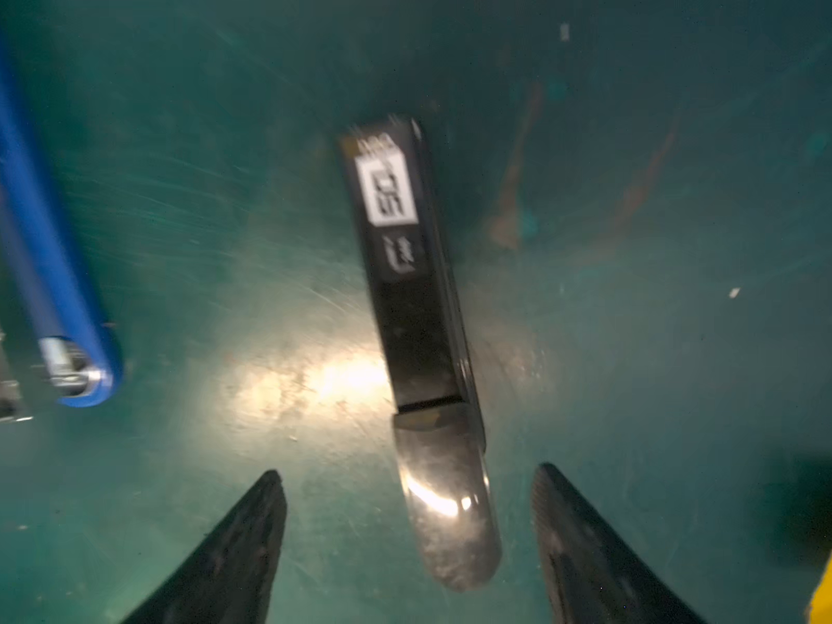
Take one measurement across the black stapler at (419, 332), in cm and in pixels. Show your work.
Real span ~ 14.0 cm
Endpoints: (381, 121), (466, 589)
Apparent span = sqrt((466 - 381)**2 + (589 - 121)**2) = 476 px
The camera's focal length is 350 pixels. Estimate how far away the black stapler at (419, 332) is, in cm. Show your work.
Distance from the camera = focal length * real span / apparent span = 350 * 14.0 / 476 = 10.3 cm
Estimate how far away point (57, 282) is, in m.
0.14
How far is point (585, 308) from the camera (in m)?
0.15
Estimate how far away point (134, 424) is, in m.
0.18
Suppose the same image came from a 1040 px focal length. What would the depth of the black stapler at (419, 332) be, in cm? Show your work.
Distance from the camera = focal length * real span / apparent span = 1040 * 14.0 / 476 = 30.6 cm
